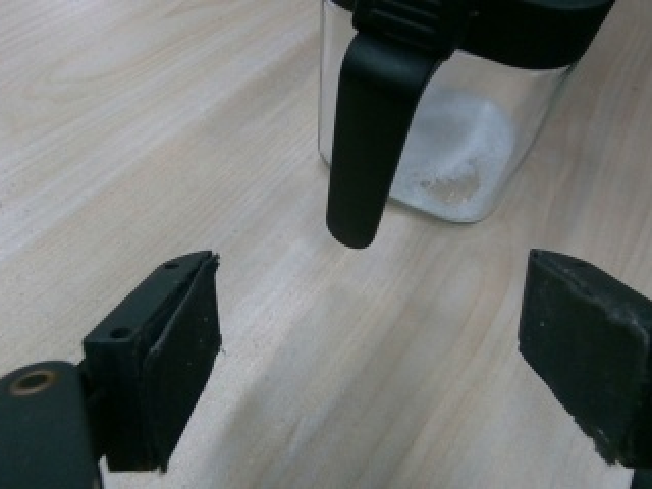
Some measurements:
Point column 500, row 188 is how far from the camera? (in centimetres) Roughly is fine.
15 centimetres

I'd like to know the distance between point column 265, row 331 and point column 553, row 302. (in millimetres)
83 millimetres

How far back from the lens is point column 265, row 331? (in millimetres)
137 millimetres

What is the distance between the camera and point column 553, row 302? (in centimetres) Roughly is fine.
8 centimetres

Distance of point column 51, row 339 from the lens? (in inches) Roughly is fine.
5 inches

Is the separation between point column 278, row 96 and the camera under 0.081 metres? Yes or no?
No

